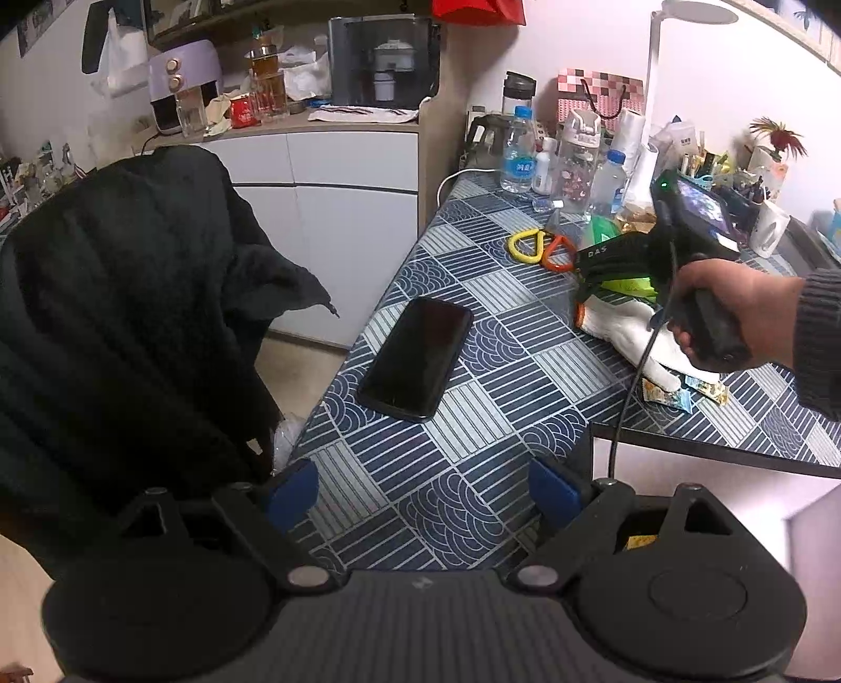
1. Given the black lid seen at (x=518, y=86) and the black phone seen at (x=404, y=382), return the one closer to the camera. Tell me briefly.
The black phone.
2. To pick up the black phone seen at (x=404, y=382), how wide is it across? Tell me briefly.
Just about 3.0 inches.
